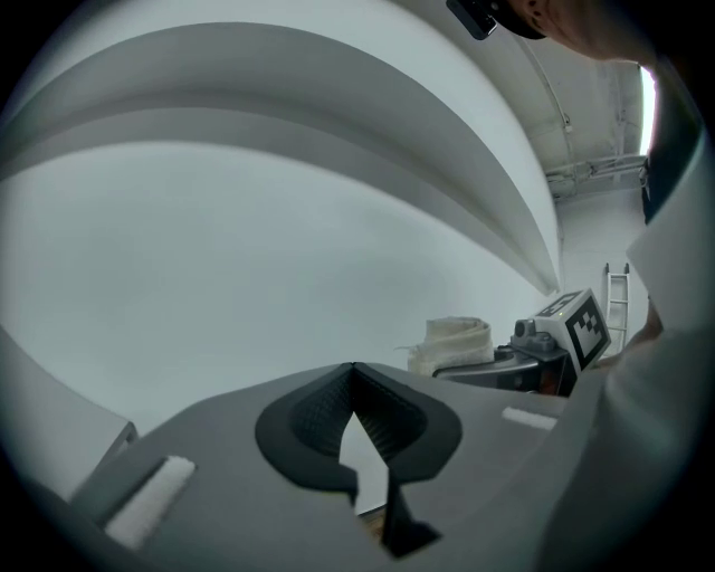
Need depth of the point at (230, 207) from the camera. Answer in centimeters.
21.5
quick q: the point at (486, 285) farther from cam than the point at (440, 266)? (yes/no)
Yes
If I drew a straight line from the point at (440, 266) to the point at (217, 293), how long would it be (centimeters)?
48.0
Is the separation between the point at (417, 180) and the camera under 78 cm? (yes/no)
Yes
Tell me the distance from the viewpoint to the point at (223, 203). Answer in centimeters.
21.0
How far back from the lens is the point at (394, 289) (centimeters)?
35.3
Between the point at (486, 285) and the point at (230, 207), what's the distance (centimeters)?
75.6
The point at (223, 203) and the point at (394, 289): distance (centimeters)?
35.1
